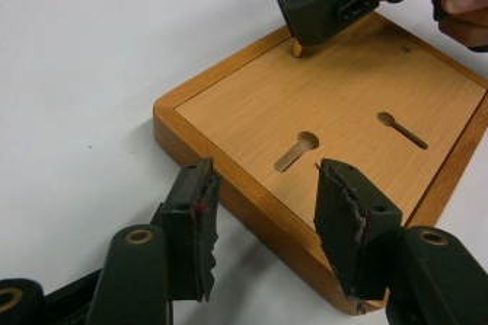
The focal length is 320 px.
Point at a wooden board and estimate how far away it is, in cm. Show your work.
Position in the image: (233, 117)
Opposite edges: (248, 46), (437, 217)
Size in the image = √((437 - 248)² + (217 - 46)²) = 255 px
True size ≈ 12.0 cm
Distance = focal length × true size / size in the image = 320 × 12.0 / 255 = 15.1 cm
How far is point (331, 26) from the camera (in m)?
0.15
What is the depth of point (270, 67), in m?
0.16
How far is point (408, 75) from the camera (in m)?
0.18
